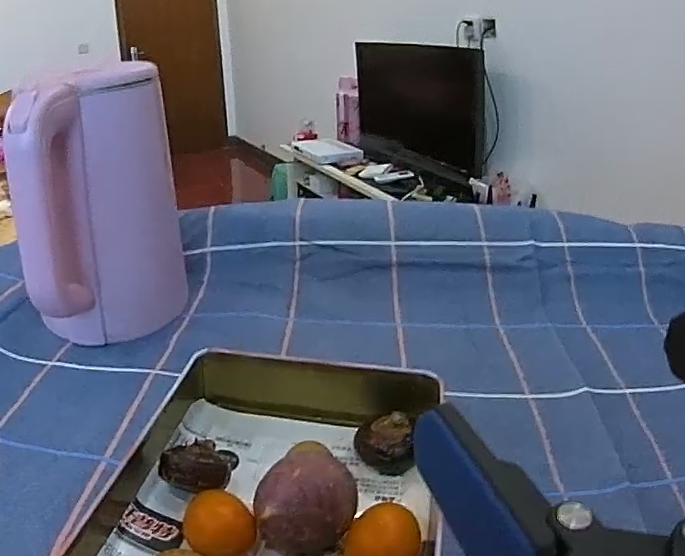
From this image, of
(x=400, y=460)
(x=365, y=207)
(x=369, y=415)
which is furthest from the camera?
(x=365, y=207)

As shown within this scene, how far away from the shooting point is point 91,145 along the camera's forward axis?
311 millimetres

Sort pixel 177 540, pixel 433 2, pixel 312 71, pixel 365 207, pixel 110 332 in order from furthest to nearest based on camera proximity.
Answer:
1. pixel 312 71
2. pixel 433 2
3. pixel 365 207
4. pixel 110 332
5. pixel 177 540

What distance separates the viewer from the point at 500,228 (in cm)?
48.1

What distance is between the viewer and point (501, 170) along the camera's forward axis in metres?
1.757

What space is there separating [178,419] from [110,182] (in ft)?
0.580

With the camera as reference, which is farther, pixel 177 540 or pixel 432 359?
pixel 432 359

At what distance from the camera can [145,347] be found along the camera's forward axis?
1.230ft

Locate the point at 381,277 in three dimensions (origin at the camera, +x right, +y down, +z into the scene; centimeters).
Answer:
(3.5, -0.1, 46.3)

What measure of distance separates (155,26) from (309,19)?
173.2 centimetres

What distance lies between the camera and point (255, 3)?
3.342 m

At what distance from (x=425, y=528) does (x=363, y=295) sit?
0.794 feet

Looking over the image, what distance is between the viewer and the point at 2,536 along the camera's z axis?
7.80 inches

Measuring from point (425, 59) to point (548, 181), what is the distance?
2.042ft

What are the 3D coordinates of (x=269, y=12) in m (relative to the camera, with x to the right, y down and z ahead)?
(-0.416, -1.845, 3.177)

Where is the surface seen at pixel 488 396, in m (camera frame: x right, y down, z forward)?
(0.106, 0.081, 0.342)

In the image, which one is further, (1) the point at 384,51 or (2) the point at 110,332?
(1) the point at 384,51

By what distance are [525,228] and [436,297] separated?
0.122 meters

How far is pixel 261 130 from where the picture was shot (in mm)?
3802

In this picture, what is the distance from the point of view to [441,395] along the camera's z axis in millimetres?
273

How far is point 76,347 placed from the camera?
14.49 inches

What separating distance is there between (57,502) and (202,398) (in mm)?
116

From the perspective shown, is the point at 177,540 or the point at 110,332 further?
the point at 110,332
